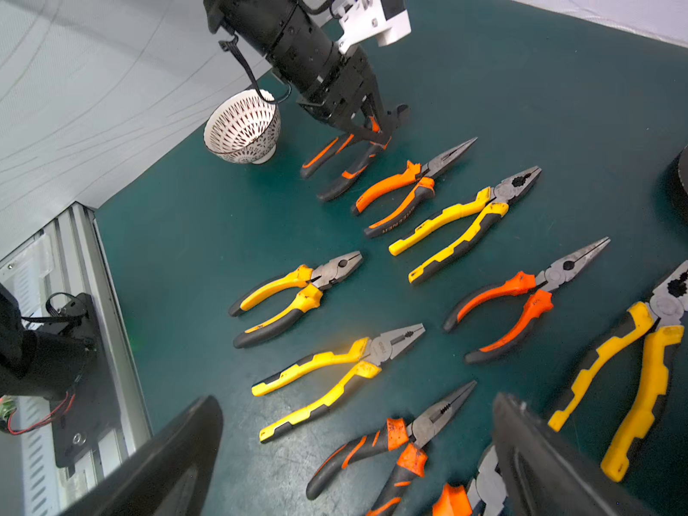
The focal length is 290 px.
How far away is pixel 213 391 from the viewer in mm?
315

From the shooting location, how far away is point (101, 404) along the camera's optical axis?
0.336 meters

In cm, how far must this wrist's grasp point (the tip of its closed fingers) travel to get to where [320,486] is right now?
19.8

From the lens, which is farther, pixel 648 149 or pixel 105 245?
pixel 105 245

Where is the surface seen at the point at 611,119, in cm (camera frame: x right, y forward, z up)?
(30.8, 32.5, 14.9)

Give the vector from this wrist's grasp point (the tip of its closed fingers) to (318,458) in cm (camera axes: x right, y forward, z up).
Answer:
(-2.9, 16.8, -11.8)

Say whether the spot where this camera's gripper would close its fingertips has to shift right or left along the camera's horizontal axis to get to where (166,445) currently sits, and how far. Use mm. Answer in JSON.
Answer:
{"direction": "left", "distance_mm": 50}

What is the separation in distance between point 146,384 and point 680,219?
574 millimetres

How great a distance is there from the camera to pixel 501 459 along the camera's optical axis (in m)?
0.091

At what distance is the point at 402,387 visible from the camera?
0.268 metres

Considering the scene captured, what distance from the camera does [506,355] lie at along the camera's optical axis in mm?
256

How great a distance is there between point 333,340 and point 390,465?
0.113 m

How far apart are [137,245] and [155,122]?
22.9 centimetres

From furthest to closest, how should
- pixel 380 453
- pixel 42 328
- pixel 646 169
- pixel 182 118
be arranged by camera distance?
pixel 182 118 > pixel 42 328 > pixel 646 169 > pixel 380 453

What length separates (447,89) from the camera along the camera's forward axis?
41.3 cm

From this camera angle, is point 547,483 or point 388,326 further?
point 388,326

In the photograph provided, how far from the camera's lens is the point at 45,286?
451mm

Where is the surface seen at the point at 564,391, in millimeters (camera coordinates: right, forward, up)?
(176, 230, -99)

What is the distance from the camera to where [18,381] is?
0.300 m

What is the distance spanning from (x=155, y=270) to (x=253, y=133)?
24.1 cm

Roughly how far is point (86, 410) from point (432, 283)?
0.412m

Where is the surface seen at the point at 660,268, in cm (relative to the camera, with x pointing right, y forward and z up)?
(28.1, 25.2, -0.9)

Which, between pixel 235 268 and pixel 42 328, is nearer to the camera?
pixel 235 268

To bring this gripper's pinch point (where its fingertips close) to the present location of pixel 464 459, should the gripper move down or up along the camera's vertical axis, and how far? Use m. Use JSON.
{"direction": "down", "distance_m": 0.102}

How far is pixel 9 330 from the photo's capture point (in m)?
0.279

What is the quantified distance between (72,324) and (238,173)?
0.292m

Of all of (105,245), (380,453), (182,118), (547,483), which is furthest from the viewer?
(182,118)
